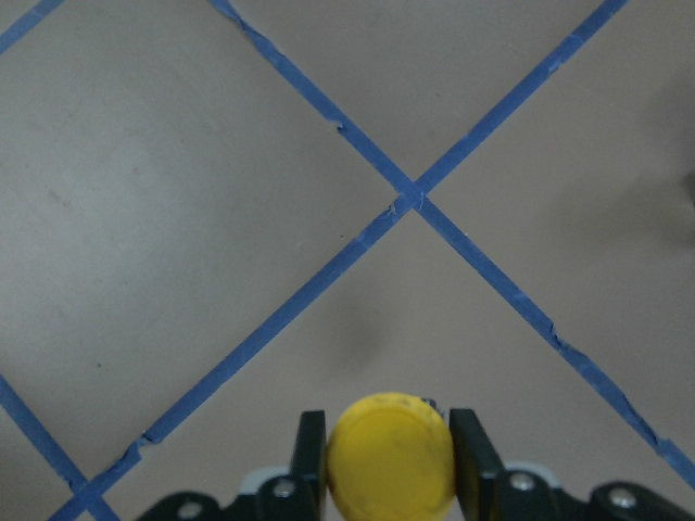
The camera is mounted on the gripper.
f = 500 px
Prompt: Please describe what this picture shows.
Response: The picture shows a round yellow object between the black fingers of a gripper, above a plain greyish surface marked with crossing lines of blue tape.

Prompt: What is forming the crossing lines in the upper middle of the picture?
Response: The crossing lines are formed by strips of blue adhesive tape.

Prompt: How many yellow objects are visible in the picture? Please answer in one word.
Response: One

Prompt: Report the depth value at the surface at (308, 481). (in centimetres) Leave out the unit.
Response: 11.8

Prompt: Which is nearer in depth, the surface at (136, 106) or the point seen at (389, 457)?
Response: point seen at (389, 457)

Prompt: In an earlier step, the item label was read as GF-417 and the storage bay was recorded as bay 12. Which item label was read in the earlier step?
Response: The item label read in the earlier step was GF-417.

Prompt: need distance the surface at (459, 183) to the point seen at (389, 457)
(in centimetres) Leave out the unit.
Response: 18.0

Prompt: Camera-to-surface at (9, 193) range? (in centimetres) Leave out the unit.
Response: 29.1

